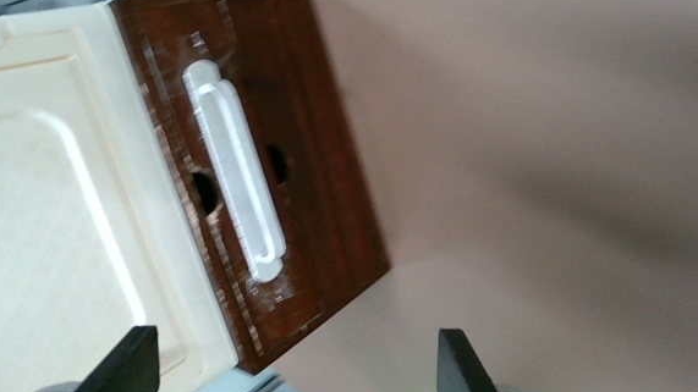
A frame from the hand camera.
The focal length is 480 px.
To be level with the white bar handle, the gripper must still advance 269 millimetres.
The white bar handle lies to the gripper's left.
